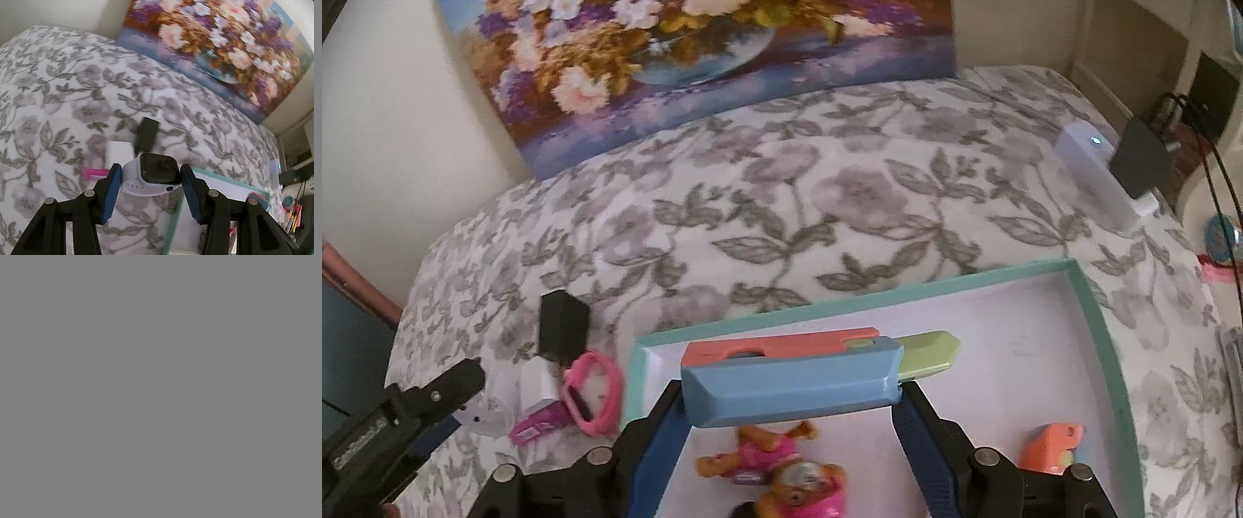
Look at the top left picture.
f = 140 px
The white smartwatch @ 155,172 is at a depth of 10.8 cm.
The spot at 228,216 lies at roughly 5.1 cm from the camera.
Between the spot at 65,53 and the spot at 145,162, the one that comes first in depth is the spot at 145,162.
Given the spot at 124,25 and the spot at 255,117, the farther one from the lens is the spot at 255,117.
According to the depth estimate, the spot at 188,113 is 32.5 cm from the camera.
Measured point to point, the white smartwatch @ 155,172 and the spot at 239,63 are 40.5 cm apart.
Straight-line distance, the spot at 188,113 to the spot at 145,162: 23.6 cm.
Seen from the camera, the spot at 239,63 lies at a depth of 33.3 cm.
